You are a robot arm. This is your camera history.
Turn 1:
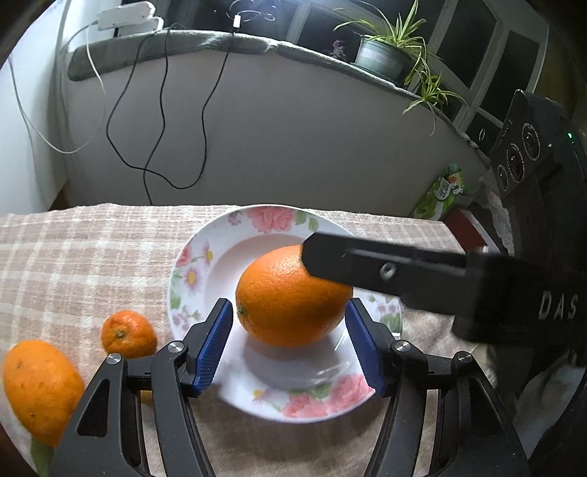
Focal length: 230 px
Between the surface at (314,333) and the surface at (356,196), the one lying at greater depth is the surface at (356,196).
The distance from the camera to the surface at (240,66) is 320 millimetres.
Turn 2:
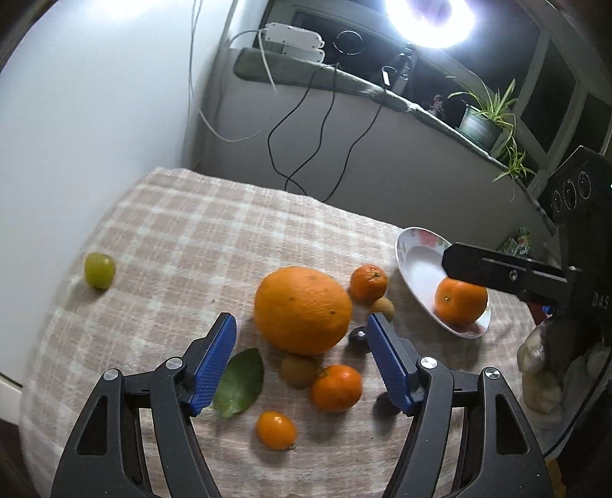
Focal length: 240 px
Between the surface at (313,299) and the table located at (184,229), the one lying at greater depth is the table located at (184,229).
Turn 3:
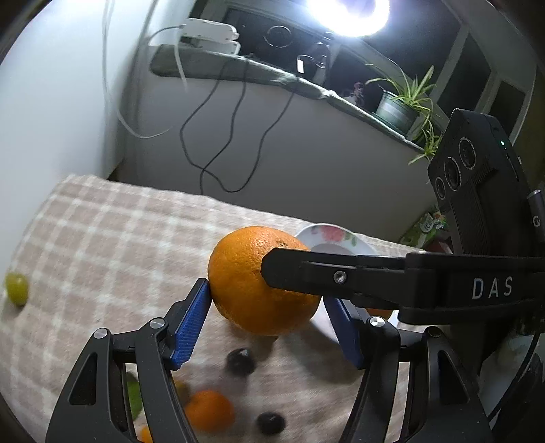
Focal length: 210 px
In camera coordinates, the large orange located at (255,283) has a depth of 101 millimetres.
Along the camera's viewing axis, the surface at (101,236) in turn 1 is 163 millimetres out.
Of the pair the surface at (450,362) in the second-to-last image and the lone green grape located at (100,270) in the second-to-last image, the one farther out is the surface at (450,362) in the second-to-last image.
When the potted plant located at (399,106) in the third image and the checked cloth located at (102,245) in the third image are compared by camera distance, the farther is the potted plant.
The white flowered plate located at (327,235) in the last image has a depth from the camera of 289 millimetres.
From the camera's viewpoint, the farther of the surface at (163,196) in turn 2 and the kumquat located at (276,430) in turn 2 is the surface at (163,196) in turn 2.
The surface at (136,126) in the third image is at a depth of 422 millimetres.
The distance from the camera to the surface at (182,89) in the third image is 374 millimetres.
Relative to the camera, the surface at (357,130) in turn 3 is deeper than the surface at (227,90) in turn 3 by 116 millimetres.
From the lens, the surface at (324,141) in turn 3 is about 526 millimetres away.
